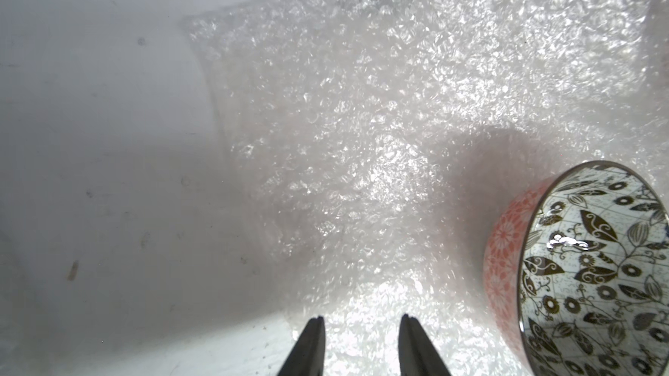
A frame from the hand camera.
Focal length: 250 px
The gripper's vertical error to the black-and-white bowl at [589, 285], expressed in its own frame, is 0.044 metres down.
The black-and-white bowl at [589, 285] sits 0.170 metres from the gripper's fingertips.
